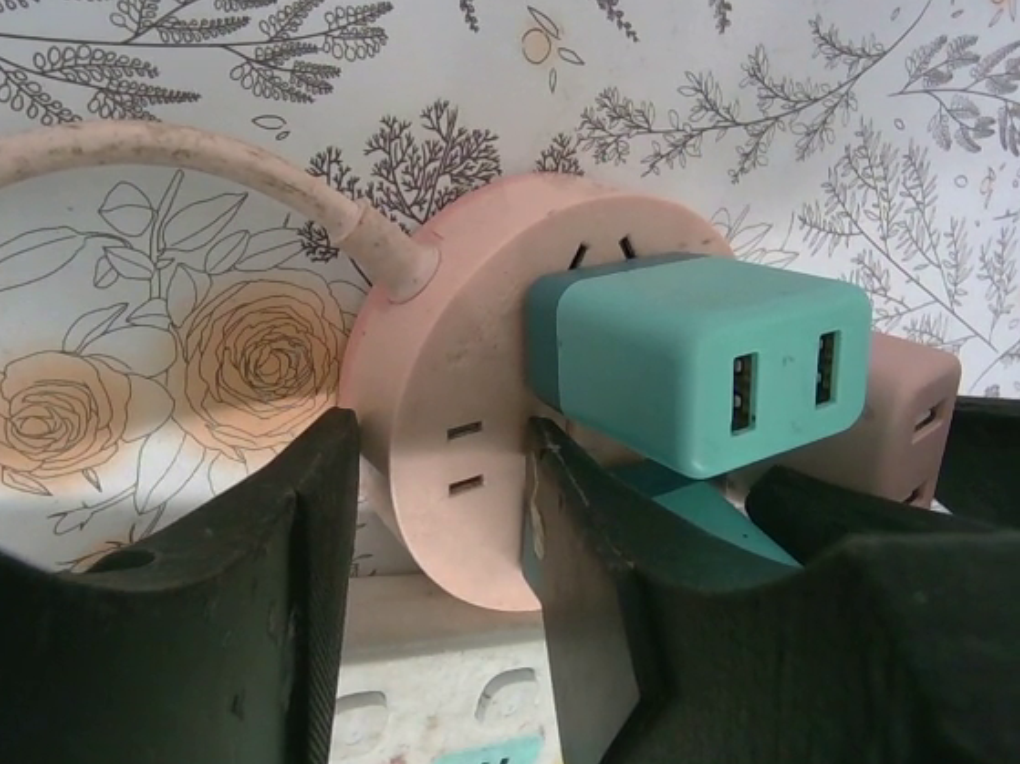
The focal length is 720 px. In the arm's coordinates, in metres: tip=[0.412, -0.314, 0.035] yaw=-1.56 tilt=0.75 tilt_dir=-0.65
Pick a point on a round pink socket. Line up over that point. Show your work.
Round pink socket: pixel (442, 354)
Going straight down, the gripper lands at: (440, 426)
Gap right in the picture ≈ -0.003 m
Gap up in the picture ≈ 0.018 m
Picture right, in the arm's axes = (cos(yaw), sin(yaw)) = (cos(-1.56), sin(-1.56)) = (0.011, -1.000)
Picture up, in the arm's axes = (-sin(yaw), cos(yaw)) = (1.000, 0.011)
Move = gap right × picture right + gap up × picture up = -0.003 × (0.011, -1.000) + 0.018 × (1.000, 0.011) = (0.018, 0.003) m
New position = tip + move = (0.412, -0.314) + (0.018, 0.003) = (0.430, -0.311) m
Distance to move = √(0.018² + 0.003²) = 0.018 m
Already lined up (within 0.02 m)? 0.018 < 0.02, so yes
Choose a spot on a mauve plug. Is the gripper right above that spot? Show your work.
Mauve plug: pixel (916, 416)
Going straight down, the gripper lands at: (440, 426)
Gap right in the picture ≈ 0.069 m
Gap up in the picture ≈ 0.008 m
Picture right, in the arm's axes = (cos(yaw), sin(yaw)) = (cos(-1.56), sin(-1.56)) = (0.011, -1.000)
Picture up, in the arm's axes = (-sin(yaw), cos(yaw)) = (1.000, 0.011)
Move = gap right × picture right + gap up × picture up = 0.069 × (0.011, -1.000) + 0.008 × (1.000, 0.011) = (0.009, -0.069) m
New position = tip + move = (0.412, -0.314) + (0.009, -0.069) = (0.421, -0.383) m
Distance to move = √(0.009² + (-0.069)²) = 0.070 m
Lined up (within 0.02 m)? 0.070 ≥ 0.02, so no
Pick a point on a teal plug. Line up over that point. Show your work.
Teal plug: pixel (696, 367)
Going straight down, the gripper lands at: (440, 426)
Gap right in the picture ≈ 0.013 m
Gap up in the picture ≈ 0.027 m
Picture right, in the arm's axes = (cos(yaw), sin(yaw)) = (cos(-1.56), sin(-1.56)) = (0.011, -1.000)
Picture up, in the arm's axes = (-sin(yaw), cos(yaw)) = (1.000, 0.011)
Move = gap right × picture right + gap up × picture up = 0.013 × (0.011, -1.000) + 0.027 × (1.000, 0.011) = (0.027, -0.013) m
New position = tip + move = (0.412, -0.314) + (0.027, -0.013) = (0.439, -0.327) m
Distance to move = √(0.027² + (-0.013)²) = 0.030 m
Already lined up (within 0.02 m)? 0.030 ≥ 0.02, so no
